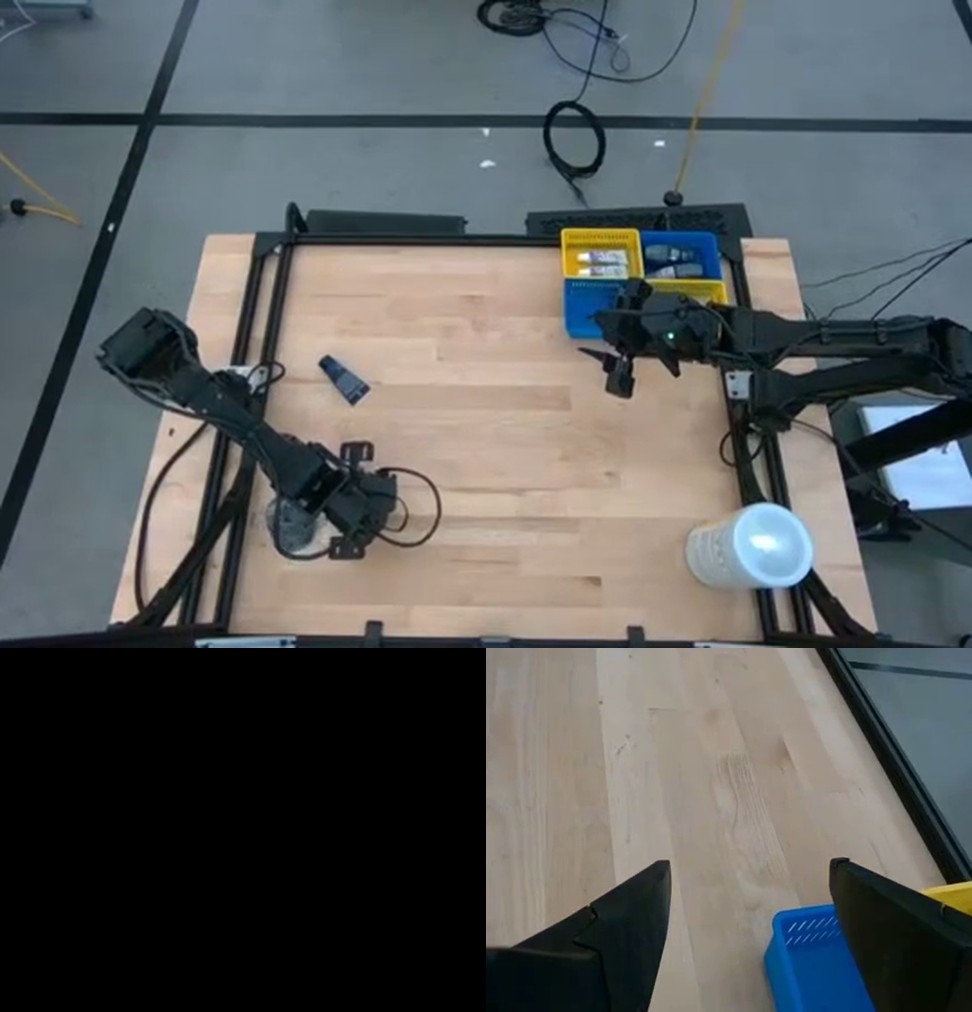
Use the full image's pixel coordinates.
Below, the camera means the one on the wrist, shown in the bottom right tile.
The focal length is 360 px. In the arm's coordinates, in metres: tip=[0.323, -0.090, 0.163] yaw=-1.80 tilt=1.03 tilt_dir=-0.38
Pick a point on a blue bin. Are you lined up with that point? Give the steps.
Blue bin: pixel (820, 956)
Going straight down, the gripper lands at: (673, 986)
Offset right in the image ≈ 0.107 m
Offset up in the image ≈ 0.025 m
Image right, in the arm's axes = (cos(yaw), sin(yaw)) = (cos(-1.80), sin(-1.80)) = (-0.227, -0.974)
Image up, in the arm's axes = (-sin(yaw), cos(yaw)) = (0.974, -0.227)
Move = offset right * image right + offset up * image up = 0.107 * (-0.227, -0.974) + 0.025 * (0.974, -0.227) = (0.000, -0.110) m
New position = tip + move = (0.323, -0.090) + (0.000, -0.110) = (0.323, -0.200) m
Length of the move = sqrt(0.000^2 + (-0.110)^2) = 0.110 m
Lined up (within 0.02 m)? 0.110 >= 0.02, so no
